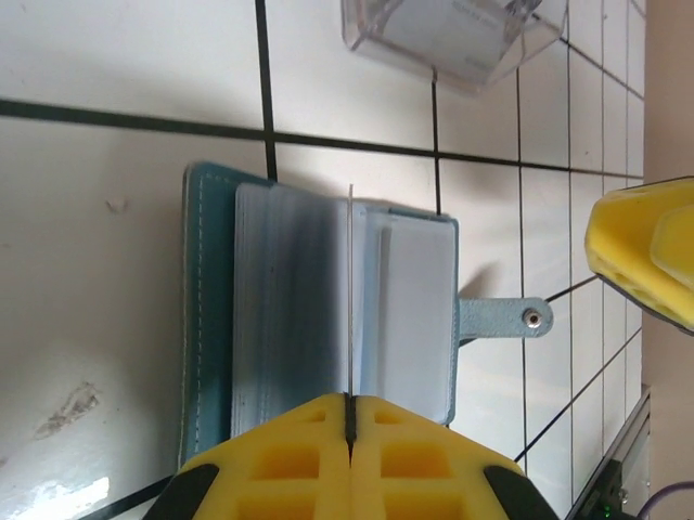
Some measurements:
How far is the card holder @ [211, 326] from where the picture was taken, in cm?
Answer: 12.2cm
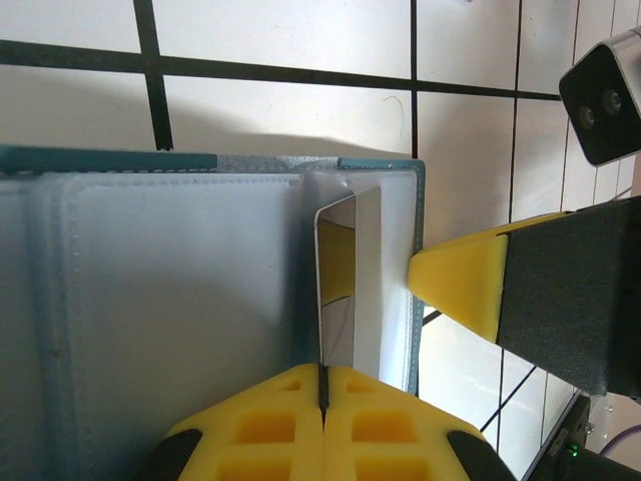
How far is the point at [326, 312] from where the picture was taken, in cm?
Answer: 10.6cm
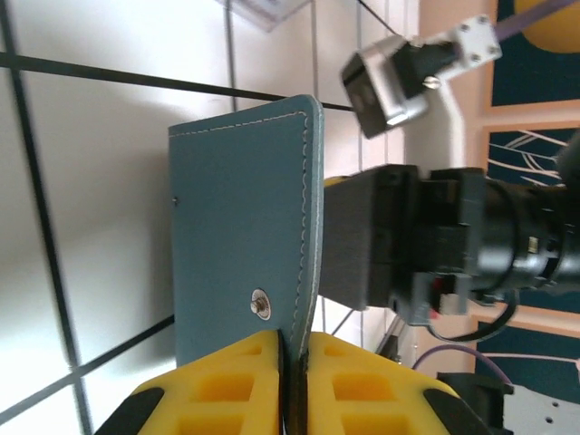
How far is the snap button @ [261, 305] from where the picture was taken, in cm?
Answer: 9.8cm
